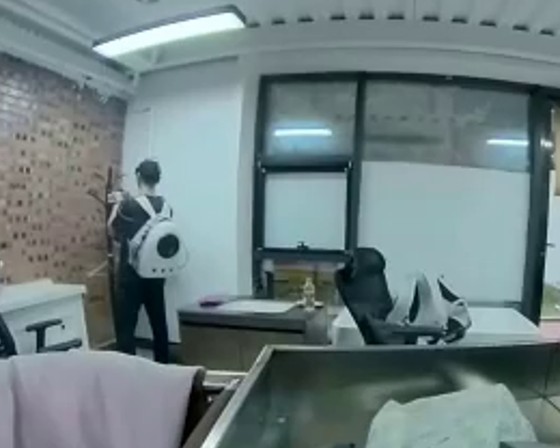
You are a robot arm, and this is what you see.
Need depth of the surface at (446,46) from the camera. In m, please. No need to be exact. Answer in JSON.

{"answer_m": 2.3}

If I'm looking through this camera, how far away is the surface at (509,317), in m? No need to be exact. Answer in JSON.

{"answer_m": 2.0}

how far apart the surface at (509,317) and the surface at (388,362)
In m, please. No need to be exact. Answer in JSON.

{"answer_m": 2.4}

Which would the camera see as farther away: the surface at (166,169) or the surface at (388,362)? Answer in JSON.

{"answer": "surface at (166,169)"}

